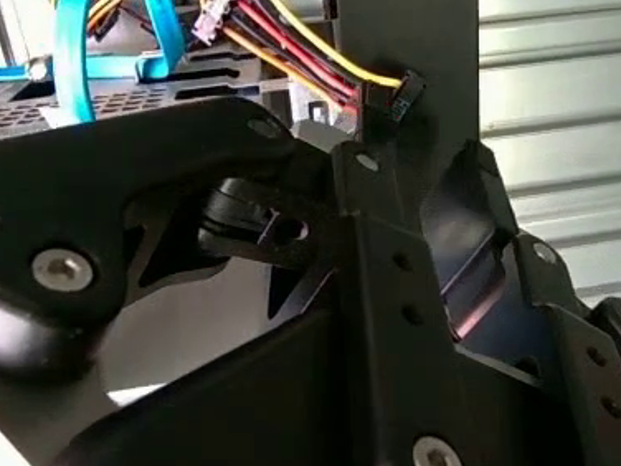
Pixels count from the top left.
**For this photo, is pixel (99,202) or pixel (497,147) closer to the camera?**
Pixel (99,202)

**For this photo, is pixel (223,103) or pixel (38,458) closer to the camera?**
Pixel (38,458)

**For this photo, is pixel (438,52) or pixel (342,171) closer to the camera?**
Pixel (342,171)

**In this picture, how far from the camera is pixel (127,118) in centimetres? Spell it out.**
Ten centimetres

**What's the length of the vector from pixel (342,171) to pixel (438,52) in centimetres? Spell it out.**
Six centimetres

